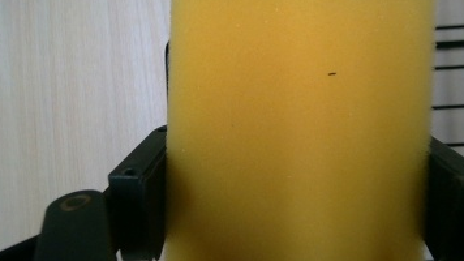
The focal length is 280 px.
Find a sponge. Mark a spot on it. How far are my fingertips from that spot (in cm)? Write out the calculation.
Where the fingertips would meet: at (279, 139), depth ~ 11.2 cm
Sponge: at (301, 123), depth ~ 7.5 cm
Ahead = object depth - fingertip depth = 7.5 - 11.2 = -3.7 cm
Right of the fingertips ~ 0.3 cm
Down from the fingertips ~ -0.7 cm
Straight-line distance = sqrt(ahead**2 + right**2 + down**2) = sqrt((-3.7)**2 + 0.3**2 + (-0.7)**2) = 3.8 cm
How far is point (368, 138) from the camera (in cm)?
7.5
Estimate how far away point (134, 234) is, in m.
0.068
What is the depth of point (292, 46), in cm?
7.3
